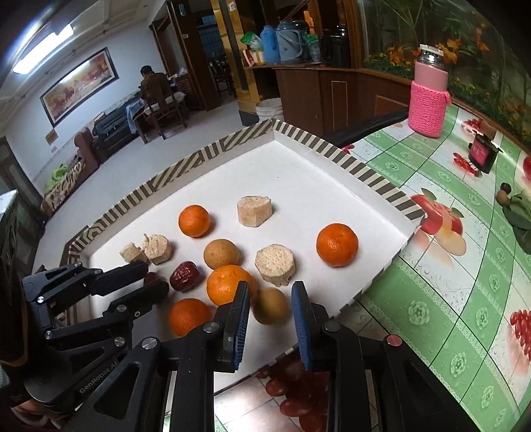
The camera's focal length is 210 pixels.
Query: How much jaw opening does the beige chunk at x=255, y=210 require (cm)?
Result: 3.2
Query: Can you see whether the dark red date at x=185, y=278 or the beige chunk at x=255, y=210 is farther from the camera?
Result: beige chunk
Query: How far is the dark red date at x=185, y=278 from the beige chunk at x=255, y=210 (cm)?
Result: 8.2
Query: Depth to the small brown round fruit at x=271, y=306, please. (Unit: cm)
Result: 12.1
